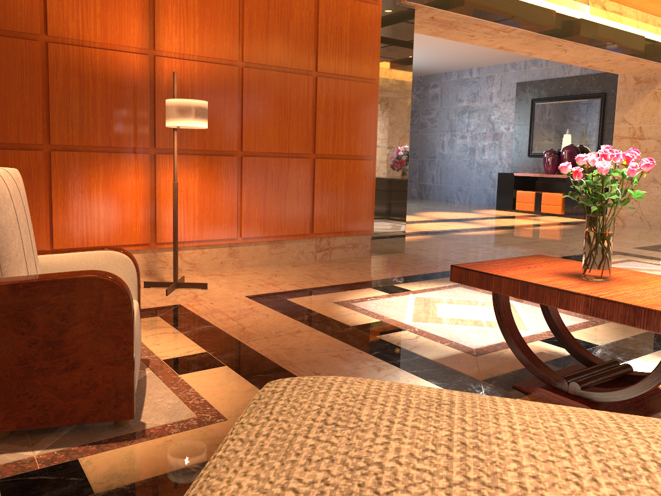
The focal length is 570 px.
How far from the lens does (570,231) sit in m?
9.22

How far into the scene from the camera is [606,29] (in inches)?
325

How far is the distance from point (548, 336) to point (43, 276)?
281 cm

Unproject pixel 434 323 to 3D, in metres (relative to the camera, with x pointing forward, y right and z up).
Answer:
(3.71, 0.68, -0.64)

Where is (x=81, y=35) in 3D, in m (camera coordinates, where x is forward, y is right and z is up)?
(4.37, -1.90, 1.45)

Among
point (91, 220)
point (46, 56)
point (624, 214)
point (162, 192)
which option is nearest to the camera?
point (46, 56)

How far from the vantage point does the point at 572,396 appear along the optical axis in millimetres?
2474

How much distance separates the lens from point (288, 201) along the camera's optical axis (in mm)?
5578

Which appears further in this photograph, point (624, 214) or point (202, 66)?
point (624, 214)

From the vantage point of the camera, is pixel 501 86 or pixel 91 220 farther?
pixel 501 86

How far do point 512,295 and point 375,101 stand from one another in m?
3.90

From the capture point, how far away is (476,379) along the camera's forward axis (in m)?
2.76

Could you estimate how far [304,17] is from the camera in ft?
17.9

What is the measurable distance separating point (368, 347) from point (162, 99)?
2850 millimetres

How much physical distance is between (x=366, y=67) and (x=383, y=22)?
540mm

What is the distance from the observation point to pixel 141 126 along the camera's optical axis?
4695 mm

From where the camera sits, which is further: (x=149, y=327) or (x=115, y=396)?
(x=149, y=327)

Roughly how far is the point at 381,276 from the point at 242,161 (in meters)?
1.65

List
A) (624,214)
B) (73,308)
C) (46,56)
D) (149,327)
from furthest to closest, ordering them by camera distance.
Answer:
(624,214) → (46,56) → (149,327) → (73,308)

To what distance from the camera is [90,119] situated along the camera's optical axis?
4471 mm

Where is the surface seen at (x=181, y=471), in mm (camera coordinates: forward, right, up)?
(1884, -492, -810)

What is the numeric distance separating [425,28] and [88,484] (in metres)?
6.73

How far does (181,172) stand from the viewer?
494 centimetres
